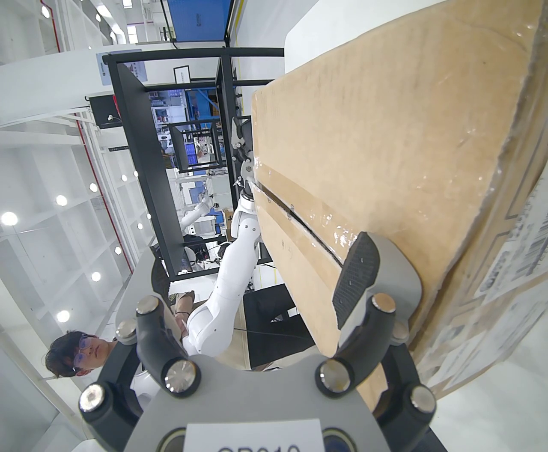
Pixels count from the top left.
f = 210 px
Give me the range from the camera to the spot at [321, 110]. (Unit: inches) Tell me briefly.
The spot at [321, 110] has a depth from the camera of 5.5 in.

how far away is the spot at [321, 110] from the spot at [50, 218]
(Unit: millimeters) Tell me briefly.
Going straight from the spot at [50, 218] to the spot at [321, 110] covers 5016 mm.

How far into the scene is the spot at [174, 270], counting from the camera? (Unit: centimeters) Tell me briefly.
The camera is separated from the spot at [174, 270] by 82.1 cm.

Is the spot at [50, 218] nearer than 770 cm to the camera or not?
yes

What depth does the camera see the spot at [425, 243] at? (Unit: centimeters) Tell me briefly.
From where the picture was taken, the spot at [425, 243] is about 8.4 cm away.

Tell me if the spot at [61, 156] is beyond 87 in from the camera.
yes

